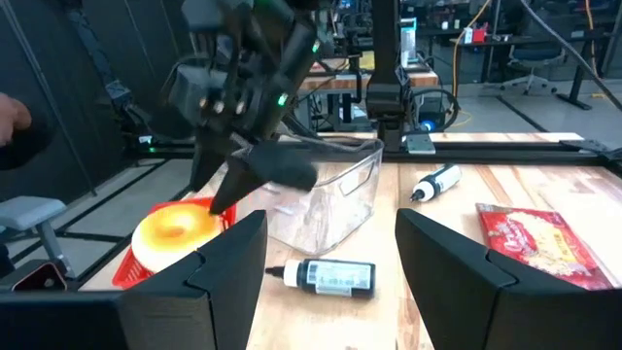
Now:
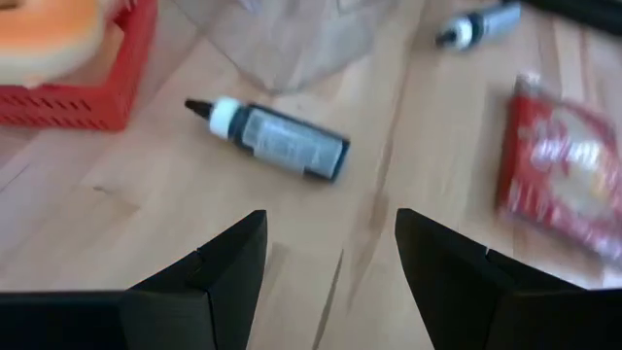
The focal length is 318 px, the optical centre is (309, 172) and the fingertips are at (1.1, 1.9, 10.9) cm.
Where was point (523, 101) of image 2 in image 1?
[484, 216]
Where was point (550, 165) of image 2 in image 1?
[521, 247]
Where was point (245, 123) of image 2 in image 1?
[306, 271]
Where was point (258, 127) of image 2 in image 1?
[315, 270]
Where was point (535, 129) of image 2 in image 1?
[499, 229]
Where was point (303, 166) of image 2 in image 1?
[349, 287]
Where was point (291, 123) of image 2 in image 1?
[334, 263]
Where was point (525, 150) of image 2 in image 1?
[497, 242]
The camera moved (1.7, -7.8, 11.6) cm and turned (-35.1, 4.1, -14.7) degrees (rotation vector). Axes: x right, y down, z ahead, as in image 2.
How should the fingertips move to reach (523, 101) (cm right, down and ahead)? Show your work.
In image 1: (484, 216)
Lens distortion: small
With the camera's turn undone = (484, 216) rotated by (35.1, -4.1, 14.7) degrees = (474, 58)
Disparity in x = 474 - 523 = -49 px
Pixels from centre = 474 - 309 = 165 px
Depth = (focal length · move right - pixels from centre · move ahead) / disparity = (318 · 1.7 - 165 · 11.6) / (-49) = (540.6 - 1914) / (-49) = -1373.4 / (-49) = 28.0 cm
Right of the camera ≈ 19.1 cm
Down from the camera ≈ -6.3 cm
Offset = (right, down, depth) - fingertips = (19.1, -6.3, 28.0) - (1.1, 1.9, 10.9) = (18.0, -8.2, 17.1) cm
If I closed now, would that point be between the fingertips? no
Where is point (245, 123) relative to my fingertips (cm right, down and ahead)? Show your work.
In image 1: (306, 271)
Lens distortion: small
With the camera's turn undone = (306, 271) rotated by (35.1, -4.1, 14.7) degrees = (283, 65)
Disparity in y = 65 - 123 = -58 px
Pixels from centre = 65 - 172 = -107 px
Depth = (focal length · move down - pixels from centre · move ahead) / disparity = (318 · (-7.8) - (-107) · 11.6) / (-58) = (-2480.4 - (-1241.2)) / (-58) = -1239.2 / (-58) = 21.4 cm
Right of the camera = (x - centre x) · depth / focal length = (245 - 309) · 21.4 / 318 = -4.3 cm
Down from the camera = (y - centre y) · depth / focal length = (123 - 172) · 21.4 / 318 = -3.3 cm
Offset = (right, down, depth) - fingertips = (-4.3, -3.3, 21.4) - (1.1, 1.9, 10.9) = (-5.4, -5.2, 10.5) cm
If I closed now, would that point be between the fingertips? no
